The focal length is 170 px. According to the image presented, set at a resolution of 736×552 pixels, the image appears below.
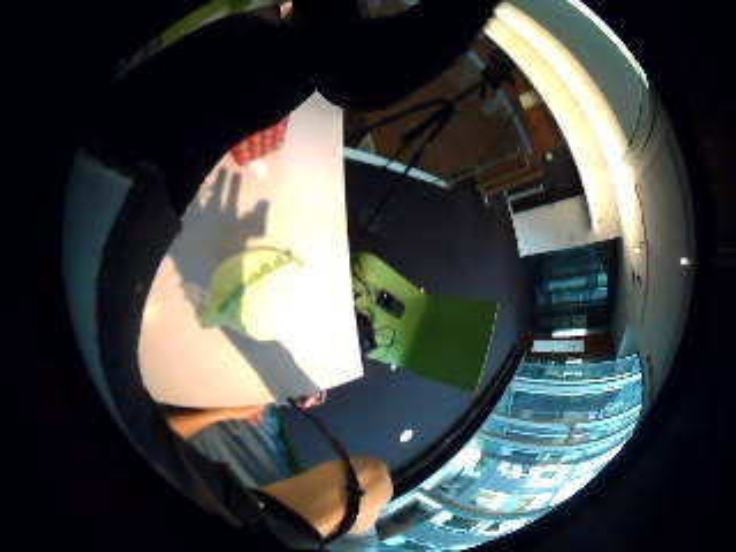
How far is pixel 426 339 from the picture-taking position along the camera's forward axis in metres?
0.778

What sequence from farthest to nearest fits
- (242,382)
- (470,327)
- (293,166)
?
(470,327) → (293,166) → (242,382)

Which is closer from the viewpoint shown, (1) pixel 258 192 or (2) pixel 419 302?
(1) pixel 258 192

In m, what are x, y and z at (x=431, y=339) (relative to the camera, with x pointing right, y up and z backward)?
(0.272, -0.349, -0.761)

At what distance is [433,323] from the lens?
79.5cm

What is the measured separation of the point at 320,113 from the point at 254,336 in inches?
20.99

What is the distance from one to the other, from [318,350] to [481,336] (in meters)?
0.644

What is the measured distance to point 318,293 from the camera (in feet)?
1.064

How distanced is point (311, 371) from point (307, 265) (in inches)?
8.29

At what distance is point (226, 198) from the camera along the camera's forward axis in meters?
0.237

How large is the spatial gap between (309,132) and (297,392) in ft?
1.870

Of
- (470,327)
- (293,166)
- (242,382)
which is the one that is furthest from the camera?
(470,327)

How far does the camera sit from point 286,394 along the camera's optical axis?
0.866ft

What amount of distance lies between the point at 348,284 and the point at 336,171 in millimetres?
259

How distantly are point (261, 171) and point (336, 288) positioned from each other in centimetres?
28.2

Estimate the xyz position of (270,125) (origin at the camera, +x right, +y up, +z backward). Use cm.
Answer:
(-22.1, 30.1, -26.7)

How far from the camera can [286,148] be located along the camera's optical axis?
0.989 feet

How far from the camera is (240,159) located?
9.32 inches

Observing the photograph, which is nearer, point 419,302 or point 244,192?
point 244,192

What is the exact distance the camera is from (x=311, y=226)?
0.326 meters

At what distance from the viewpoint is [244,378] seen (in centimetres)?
22.6

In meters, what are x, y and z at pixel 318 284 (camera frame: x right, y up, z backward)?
(-0.106, -0.036, -0.326)
